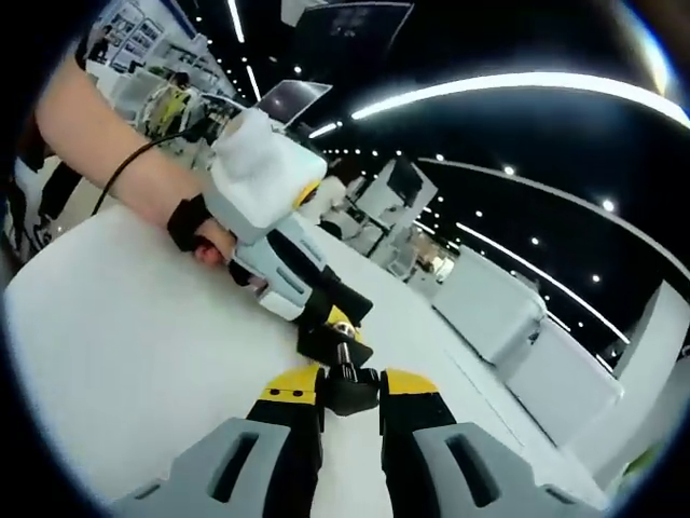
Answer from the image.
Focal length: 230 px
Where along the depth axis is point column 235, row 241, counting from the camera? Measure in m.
0.145 meters.
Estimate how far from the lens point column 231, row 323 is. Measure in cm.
13.6 centimeters.
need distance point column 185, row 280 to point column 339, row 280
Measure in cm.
13.4 centimeters.
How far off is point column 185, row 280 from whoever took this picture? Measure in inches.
5.2 inches.
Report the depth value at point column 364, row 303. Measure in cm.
20.9 centimeters.
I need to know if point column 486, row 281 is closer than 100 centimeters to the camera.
Yes.
